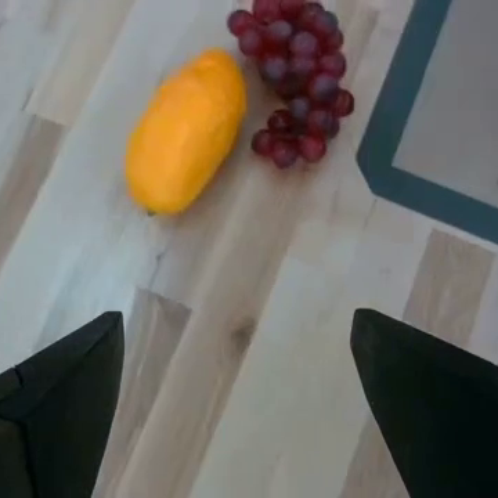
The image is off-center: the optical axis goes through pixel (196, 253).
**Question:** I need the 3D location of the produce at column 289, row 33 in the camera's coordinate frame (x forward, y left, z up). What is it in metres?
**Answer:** (0.290, -0.061, 0.143)

